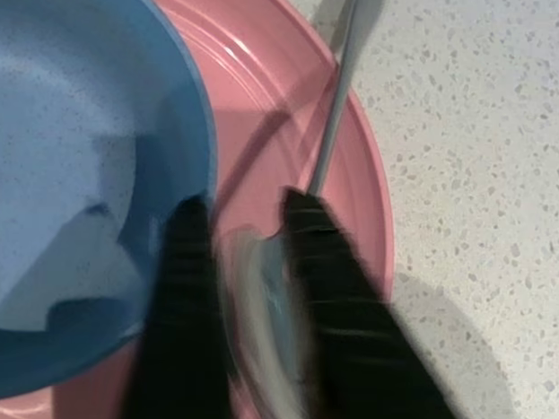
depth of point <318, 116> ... 210 millimeters.
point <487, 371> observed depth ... 231 millimeters.
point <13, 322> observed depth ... 163 millimeters.
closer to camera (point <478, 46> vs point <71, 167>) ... Point <71, 167>.
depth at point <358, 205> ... 205 millimeters.
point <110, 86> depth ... 179 millimeters.
